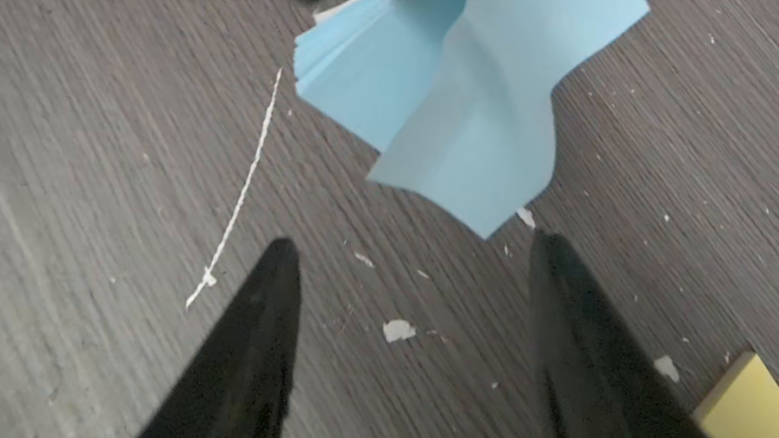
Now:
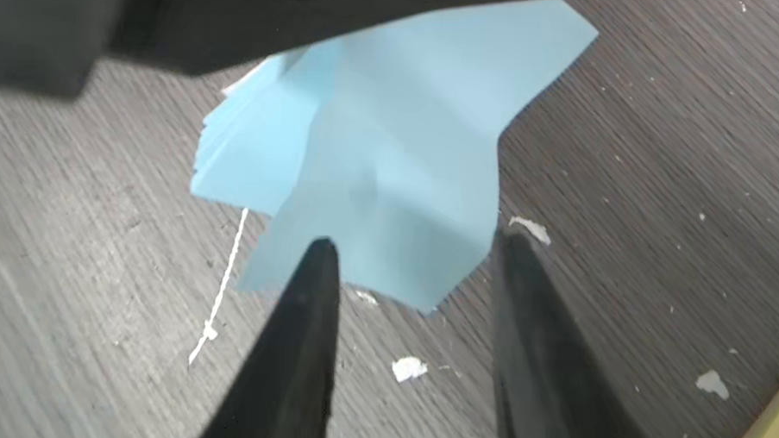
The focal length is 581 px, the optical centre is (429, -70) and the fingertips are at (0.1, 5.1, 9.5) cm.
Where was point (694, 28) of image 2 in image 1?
[670, 51]
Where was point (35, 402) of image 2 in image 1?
[23, 332]
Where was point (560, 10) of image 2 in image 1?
out of view
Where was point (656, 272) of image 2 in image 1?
[625, 263]
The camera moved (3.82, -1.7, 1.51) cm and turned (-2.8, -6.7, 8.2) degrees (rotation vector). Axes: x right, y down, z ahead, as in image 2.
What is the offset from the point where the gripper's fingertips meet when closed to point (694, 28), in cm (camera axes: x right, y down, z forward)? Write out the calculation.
Match in image 1: (670, 51)
Lens distortion: small
Without the rotation = (670, 51) rotated by (2.8, 6.7, -8.2) degrees = (766, -14)
Disparity in x = 766 - 694 = 72 px
Pixels from centre = 766 - 429 = 337 px
Depth = (focal length × move right - pixels from centre × move ahead) / disparity = (581 × 3.82 - 337 × 1.51) / 72 = (2219.42 - 508.87) / 72 = 1710.55 / 72 = 23.8 cm
Right of the camera ≈ 10.9 cm
Down from the camera ≈ 3.7 cm
From the fingertips = (right, down, depth) - fingertips = (10.9, 3.7, 23.8) - (0.1, 5.1, 9.5) = (10.8, -1.4, 14.3) cm
Between the fingers? no
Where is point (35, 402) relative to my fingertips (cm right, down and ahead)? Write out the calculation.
Match in image 1: (23, 332)
Lens distortion: small
Without the rotation = (23, 332) rotated by (2.8, 6.7, -8.2) degrees = (180, 311)
Disparity in x = 180 - 35 = 145 px
Pixels from centre = 180 - 429 = -249 px
Depth = (focal length × move right - pixels from centre × move ahead) / disparity = (581 × 3.82 - (-249) × 1.51) / 145 = (2219.42 - (-375.99)) / 145 = 2595.41 / 145 = 17.9 cm
Right of the camera ≈ -12.1 cm
Down from the camera ≈ 13.6 cm
From the fingertips = (right, down, depth) - fingertips = (-12.1, 13.6, 17.9) - (0.1, 5.1, 9.5) = (-12.2, 8.5, 8.4) cm
Between the fingers? no
